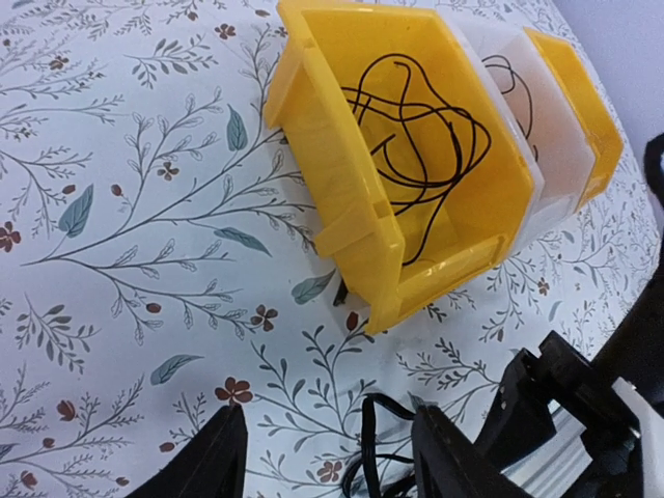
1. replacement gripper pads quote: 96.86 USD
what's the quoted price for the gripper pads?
96.86 USD
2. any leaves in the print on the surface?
yes, there are
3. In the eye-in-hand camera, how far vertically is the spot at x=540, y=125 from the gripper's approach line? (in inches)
up 2.7
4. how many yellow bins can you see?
two
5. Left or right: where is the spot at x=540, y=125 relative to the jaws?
right
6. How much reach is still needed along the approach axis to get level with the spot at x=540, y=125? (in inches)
8.8
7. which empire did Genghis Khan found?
the Mongol Empire
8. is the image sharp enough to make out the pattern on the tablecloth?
Yes, it's a little soft but the printed pattern is still clear.
